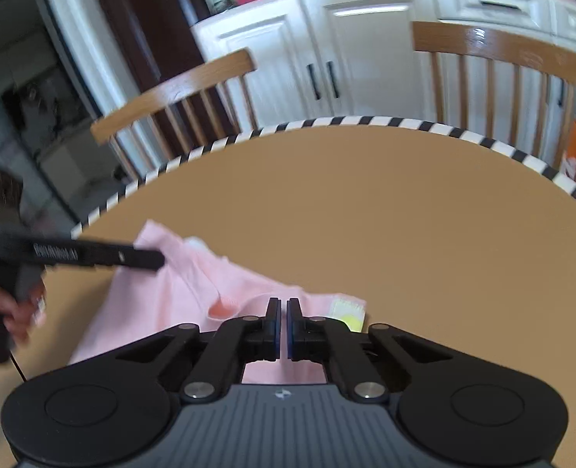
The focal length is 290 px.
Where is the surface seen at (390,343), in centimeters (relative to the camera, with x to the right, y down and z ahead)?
(3.0, 3.2, 7.6)

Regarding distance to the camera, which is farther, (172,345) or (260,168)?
(260,168)

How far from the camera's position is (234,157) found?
0.420m

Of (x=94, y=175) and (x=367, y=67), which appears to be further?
(x=94, y=175)

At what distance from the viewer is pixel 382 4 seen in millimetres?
665

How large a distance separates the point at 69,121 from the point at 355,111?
290.9 centimetres

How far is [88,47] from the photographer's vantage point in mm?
1465

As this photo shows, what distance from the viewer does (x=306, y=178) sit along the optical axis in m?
0.328

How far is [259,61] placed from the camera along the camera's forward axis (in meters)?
0.949

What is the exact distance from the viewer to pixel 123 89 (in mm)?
1717

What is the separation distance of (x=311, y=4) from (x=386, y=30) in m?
0.265

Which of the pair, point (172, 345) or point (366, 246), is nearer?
point (172, 345)

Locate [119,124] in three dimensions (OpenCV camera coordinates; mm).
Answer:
(-433, -284, 614)

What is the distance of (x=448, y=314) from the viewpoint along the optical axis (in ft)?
0.560

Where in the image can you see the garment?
[171,295]

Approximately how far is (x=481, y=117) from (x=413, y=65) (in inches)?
11.86

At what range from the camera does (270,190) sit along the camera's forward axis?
0.329m

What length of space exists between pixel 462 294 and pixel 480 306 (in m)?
0.017
